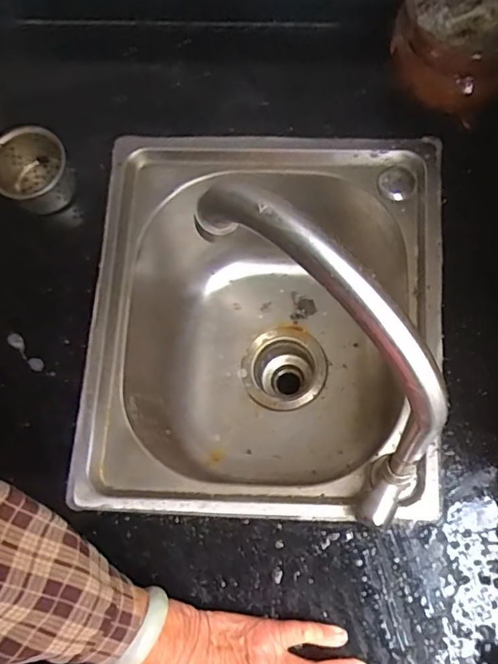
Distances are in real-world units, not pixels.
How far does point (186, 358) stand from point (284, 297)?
15.4 centimetres

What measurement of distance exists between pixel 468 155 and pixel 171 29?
37.4 centimetres

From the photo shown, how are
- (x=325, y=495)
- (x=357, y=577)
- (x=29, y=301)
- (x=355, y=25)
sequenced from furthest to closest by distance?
1. (x=355, y=25)
2. (x=29, y=301)
3. (x=325, y=495)
4. (x=357, y=577)

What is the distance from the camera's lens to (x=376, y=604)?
41.0cm

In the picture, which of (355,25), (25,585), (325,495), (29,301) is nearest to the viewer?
(25,585)

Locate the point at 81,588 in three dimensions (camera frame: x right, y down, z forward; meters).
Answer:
(-0.109, 0.171, 0.343)

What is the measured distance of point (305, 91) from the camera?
71.3 cm

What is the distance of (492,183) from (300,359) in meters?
0.34

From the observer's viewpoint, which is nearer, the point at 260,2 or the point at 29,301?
the point at 29,301

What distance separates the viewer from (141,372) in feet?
1.95

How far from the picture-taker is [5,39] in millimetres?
766

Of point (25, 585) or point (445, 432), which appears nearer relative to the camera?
point (25, 585)

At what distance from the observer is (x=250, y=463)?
2.145ft

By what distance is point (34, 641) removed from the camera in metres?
0.33

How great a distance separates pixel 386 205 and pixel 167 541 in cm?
40.4

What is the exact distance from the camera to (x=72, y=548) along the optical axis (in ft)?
1.15

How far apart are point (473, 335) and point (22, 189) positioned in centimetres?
49.0

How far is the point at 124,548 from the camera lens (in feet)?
1.54

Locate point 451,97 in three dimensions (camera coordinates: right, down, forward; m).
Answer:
(0.202, -0.223, 0.547)

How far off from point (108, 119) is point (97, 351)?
388 mm

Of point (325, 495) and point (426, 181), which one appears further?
point (426, 181)

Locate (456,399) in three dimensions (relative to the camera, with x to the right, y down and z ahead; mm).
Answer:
(193, 64, 469)

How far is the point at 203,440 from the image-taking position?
66.0 centimetres
